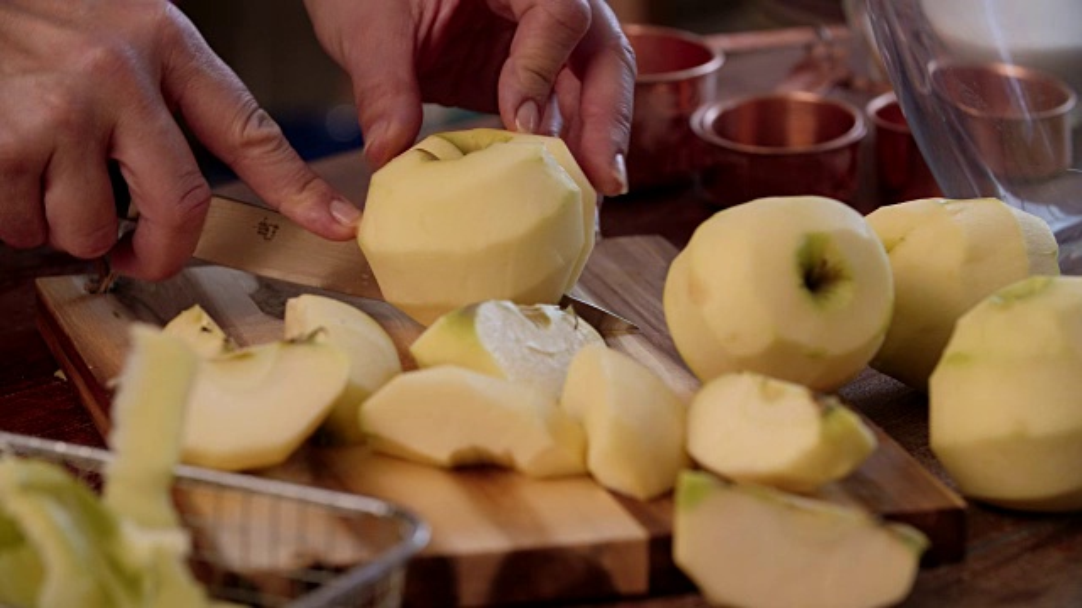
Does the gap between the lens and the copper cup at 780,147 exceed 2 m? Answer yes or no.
no

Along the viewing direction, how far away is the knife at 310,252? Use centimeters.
The knife at 310,252 appears at a camera distance of 81.0 cm.

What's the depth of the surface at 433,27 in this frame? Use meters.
The surface at 433,27 is at a depth of 0.893 m.

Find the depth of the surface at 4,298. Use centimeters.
The distance from the camera to the surface at 4,298 is 88.7 cm.

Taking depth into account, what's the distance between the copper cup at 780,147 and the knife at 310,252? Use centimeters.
The knife at 310,252 lies at a distance from the copper cup at 780,147 of about 24.3 cm.

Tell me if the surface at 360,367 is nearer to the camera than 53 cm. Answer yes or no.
no

